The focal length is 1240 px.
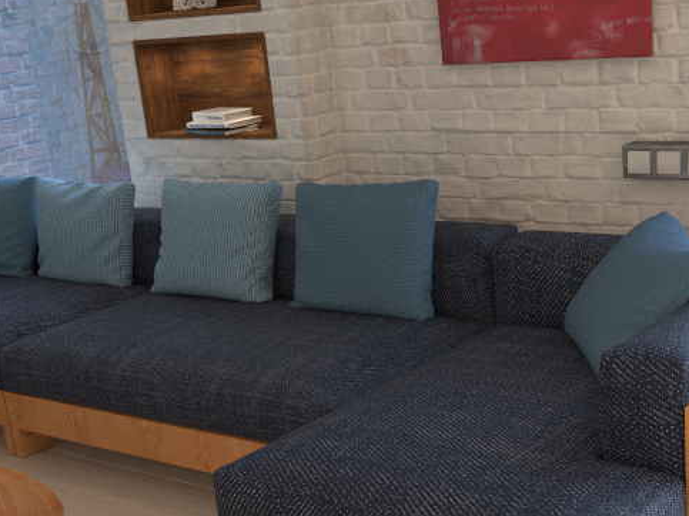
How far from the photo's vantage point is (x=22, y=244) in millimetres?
4996

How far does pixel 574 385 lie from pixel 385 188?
105cm

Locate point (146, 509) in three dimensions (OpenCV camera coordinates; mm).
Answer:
(-587, 746, 3640)

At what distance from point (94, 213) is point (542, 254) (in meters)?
1.83

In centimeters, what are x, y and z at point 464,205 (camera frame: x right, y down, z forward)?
(41, -17, 430)

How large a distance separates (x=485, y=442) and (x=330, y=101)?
206cm

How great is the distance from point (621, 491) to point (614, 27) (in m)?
1.76

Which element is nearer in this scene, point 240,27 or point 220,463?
point 220,463

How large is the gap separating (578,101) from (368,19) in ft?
2.78

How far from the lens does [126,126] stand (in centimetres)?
503

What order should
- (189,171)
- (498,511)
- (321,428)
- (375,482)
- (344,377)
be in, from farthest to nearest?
(189,171) > (344,377) > (321,428) > (375,482) > (498,511)

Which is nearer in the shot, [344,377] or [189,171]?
[344,377]

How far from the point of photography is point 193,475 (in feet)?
12.7

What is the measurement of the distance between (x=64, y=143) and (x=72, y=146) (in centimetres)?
5

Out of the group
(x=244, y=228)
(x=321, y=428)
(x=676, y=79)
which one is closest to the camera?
(x=321, y=428)

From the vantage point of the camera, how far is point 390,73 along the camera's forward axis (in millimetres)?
4366

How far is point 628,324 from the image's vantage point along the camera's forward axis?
2.99 metres

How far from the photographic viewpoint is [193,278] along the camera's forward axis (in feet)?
14.0

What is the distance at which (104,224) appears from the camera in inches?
183

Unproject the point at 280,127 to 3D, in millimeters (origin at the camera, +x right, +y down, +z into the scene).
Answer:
(-226, -456, 4510)

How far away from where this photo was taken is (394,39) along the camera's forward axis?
4.32 metres

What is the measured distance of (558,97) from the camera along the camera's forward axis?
13.0 feet

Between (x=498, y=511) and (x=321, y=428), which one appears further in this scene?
(x=321, y=428)
